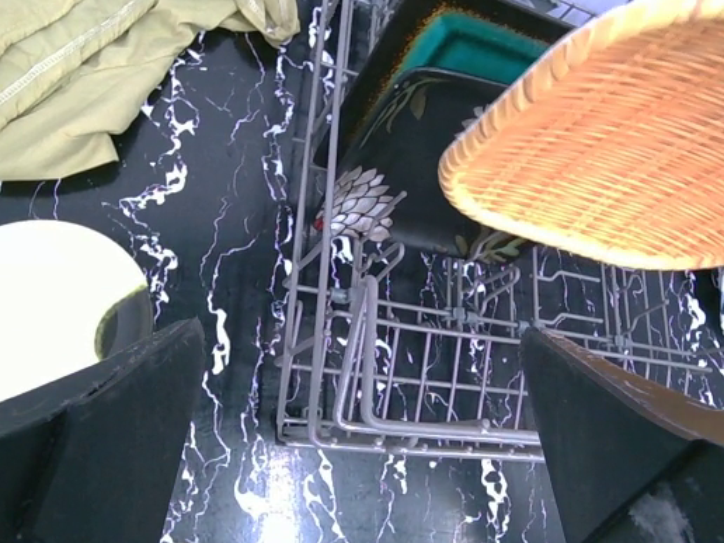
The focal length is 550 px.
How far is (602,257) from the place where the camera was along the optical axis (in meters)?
0.36

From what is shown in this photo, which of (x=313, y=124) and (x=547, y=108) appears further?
(x=313, y=124)

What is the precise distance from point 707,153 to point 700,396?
1.514 ft

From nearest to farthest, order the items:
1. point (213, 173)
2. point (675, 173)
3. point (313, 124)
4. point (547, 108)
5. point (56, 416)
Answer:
1. point (56, 416)
2. point (547, 108)
3. point (675, 173)
4. point (213, 173)
5. point (313, 124)

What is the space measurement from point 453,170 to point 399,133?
0.09m

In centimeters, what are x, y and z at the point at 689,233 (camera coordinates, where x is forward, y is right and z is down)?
(32.4, 19.8, -2.3)

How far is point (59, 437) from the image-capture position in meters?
0.08

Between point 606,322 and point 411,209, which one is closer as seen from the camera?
point 411,209

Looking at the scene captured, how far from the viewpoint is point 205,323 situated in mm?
447

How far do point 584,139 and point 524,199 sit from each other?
0.06m

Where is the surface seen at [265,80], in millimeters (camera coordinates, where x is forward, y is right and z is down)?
(527, -93, -184)

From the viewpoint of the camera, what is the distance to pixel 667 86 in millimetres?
212

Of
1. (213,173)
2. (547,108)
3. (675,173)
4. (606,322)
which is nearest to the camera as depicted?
(547,108)

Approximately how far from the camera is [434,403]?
0.50m

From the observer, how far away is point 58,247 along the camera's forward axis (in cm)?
41.1

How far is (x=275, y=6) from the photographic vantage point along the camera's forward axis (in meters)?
0.52

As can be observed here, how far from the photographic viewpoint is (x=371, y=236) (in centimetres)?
45.8

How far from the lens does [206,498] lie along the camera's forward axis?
0.41m

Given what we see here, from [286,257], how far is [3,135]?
0.23 meters

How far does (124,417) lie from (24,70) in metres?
0.41

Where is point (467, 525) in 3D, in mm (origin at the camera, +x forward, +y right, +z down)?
(478, 93, 223)

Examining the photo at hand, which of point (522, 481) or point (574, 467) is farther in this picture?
point (522, 481)

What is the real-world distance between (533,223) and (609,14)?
174 mm
